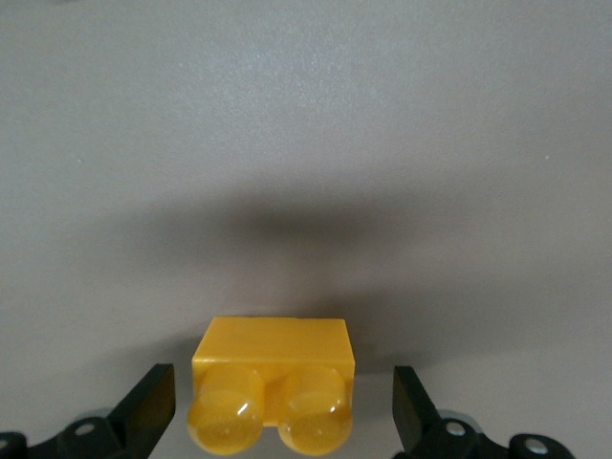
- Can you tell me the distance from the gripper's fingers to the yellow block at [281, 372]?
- 2.2 cm.
